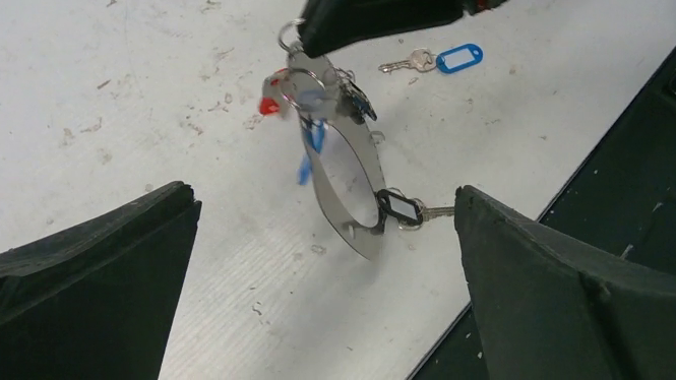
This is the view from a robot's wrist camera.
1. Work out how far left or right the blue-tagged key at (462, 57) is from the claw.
119 mm right
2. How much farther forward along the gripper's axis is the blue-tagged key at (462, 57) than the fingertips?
243 mm
